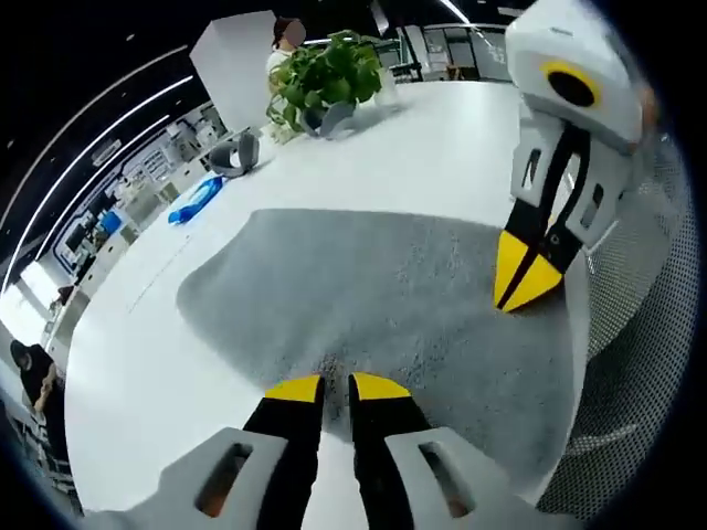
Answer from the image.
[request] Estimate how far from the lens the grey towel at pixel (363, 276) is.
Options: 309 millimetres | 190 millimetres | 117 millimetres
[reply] 190 millimetres
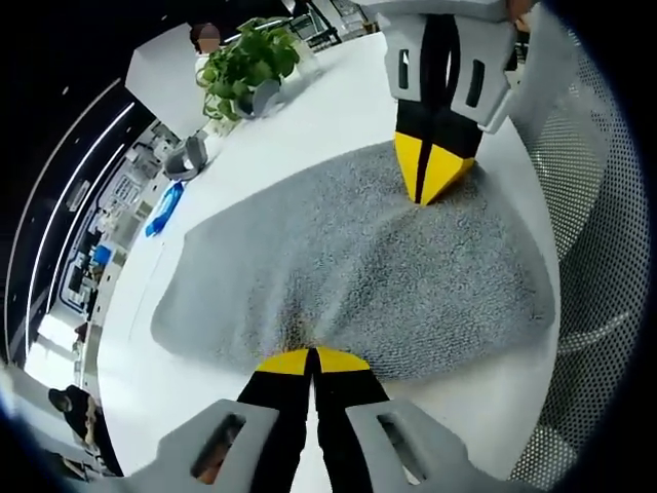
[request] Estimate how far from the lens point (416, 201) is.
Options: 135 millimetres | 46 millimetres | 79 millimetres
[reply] 135 millimetres
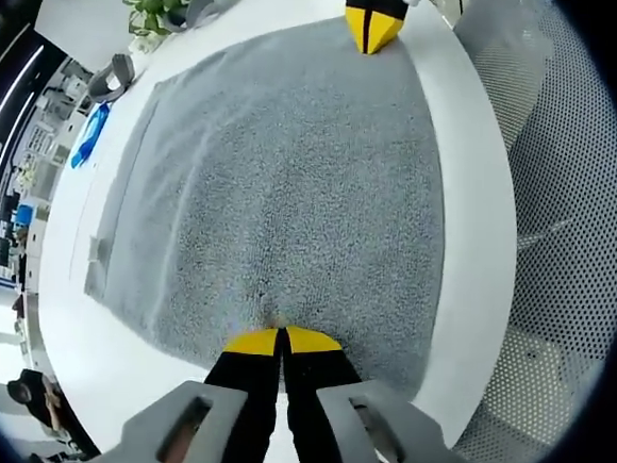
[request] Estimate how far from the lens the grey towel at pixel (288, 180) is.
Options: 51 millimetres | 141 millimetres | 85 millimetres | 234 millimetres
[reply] 141 millimetres
